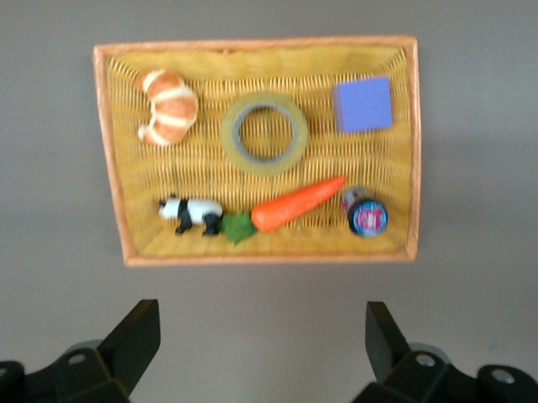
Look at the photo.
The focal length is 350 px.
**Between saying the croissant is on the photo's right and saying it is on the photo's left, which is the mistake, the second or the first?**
the first

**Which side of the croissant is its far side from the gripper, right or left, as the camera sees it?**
left

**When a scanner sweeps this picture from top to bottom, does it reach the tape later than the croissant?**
yes

